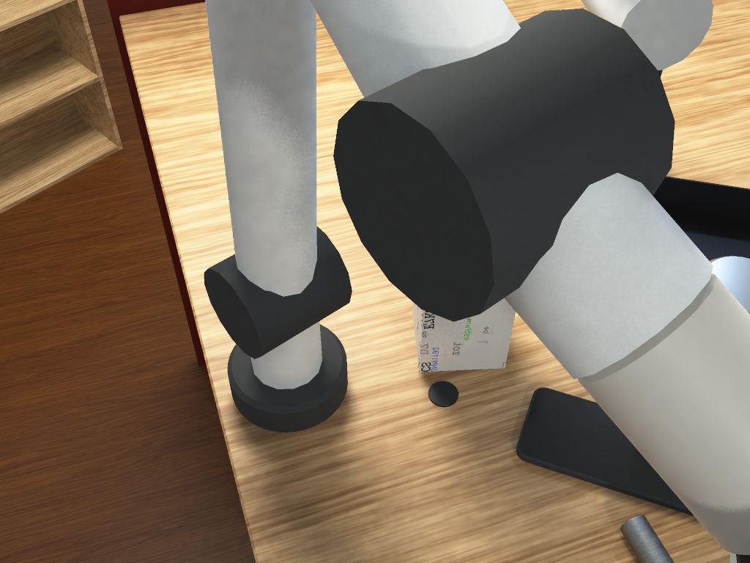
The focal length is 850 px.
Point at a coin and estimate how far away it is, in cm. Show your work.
Position in the image: (443, 394)
Edge pixels: (428, 394), (458, 394)
Apparent size = 458 − 428 = 30 px
Actual size ≈ 2.5 cm
Distance from the camera = focal length × actual size / apparent size = 850 × 2.5 / 30 = 70.8 cm
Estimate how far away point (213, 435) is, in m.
1.60
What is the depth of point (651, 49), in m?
0.76
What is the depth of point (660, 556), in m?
0.61
